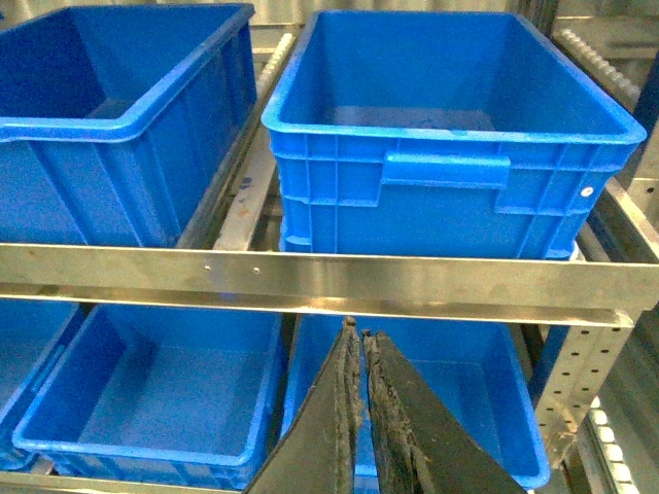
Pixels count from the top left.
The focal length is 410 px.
**closest to cam between the point at (180, 237) and the point at (499, 187)?**
point at (499, 187)

**Need to know the nearer one: the point at (179, 83) or the point at (490, 362).**
point at (179, 83)

**I'd like to know the distance between the point at (71, 152) and the point at (180, 237). (Unit: millimetres) Roughly is fine.**
137

**At what distance from the camera does the point at (71, 152) appear, in millimetres? Roughly is fine.**
389

